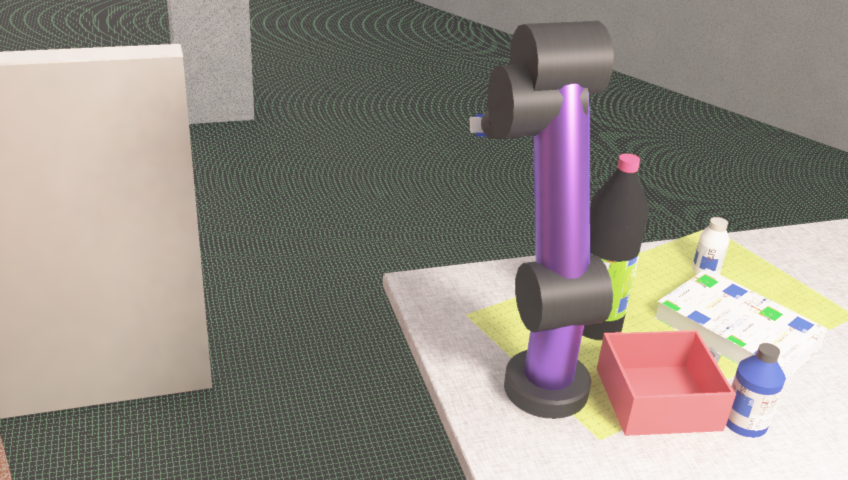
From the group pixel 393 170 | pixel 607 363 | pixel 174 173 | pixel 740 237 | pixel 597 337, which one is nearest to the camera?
pixel 607 363

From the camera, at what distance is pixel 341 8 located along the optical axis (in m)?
5.094

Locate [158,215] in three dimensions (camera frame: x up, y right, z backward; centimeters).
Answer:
(5.7, -61.5, -209.0)

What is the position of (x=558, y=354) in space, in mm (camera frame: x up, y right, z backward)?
(-162, 190, -1276)

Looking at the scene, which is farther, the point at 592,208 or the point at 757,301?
the point at 757,301

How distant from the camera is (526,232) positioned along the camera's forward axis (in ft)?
10.417

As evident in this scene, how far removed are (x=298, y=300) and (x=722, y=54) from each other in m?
2.439

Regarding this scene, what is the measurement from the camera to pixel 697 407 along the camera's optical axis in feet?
4.190

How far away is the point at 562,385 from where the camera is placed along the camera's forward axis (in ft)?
4.302

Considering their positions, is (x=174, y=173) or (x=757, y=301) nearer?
(x=757, y=301)

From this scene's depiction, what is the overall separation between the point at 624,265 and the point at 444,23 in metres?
3.799

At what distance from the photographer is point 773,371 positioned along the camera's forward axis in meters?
1.254

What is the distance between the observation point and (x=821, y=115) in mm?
3910

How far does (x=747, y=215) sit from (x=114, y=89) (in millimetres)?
2381

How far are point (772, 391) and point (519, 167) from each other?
2.387 metres

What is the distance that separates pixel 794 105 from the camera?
3.975 m

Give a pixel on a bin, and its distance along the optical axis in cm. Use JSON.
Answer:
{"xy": [664, 375], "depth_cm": 140.3}

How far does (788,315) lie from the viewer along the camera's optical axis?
1503mm
